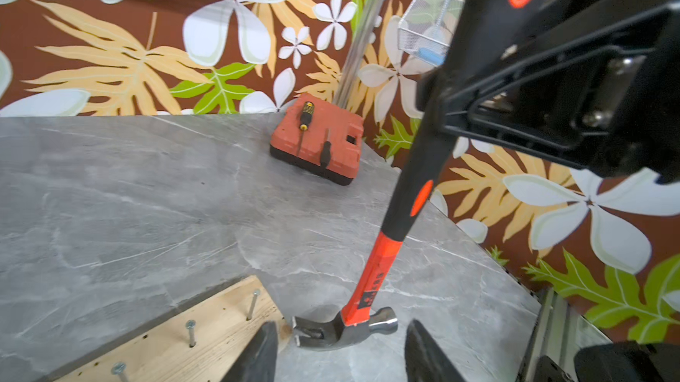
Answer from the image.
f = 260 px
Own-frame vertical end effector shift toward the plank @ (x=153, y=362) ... down
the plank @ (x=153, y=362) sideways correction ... left by 0.158 metres
